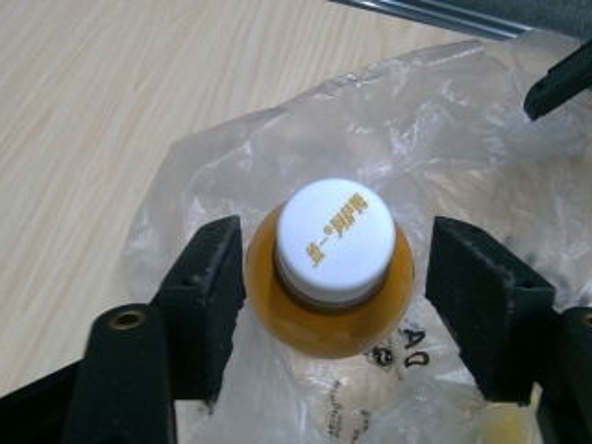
1. Is it the bottle @ (330, 296) or pixel (311, 91) that's farther from the camera?
pixel (311, 91)
2. Pixel (49, 161) — depth, in cm?
30.1 cm
3. What is the distance between pixel (49, 161) and the bottle @ (330, 296), measured point to point, in cm?
28.5 cm
4. Check whether pixel (80, 278) lies at a greater depth than pixel (291, 63). Reply YES or NO.
NO
5. Is the gap between the camera and pixel (100, 165) smaller than 13 cm? Reply YES or NO.
NO
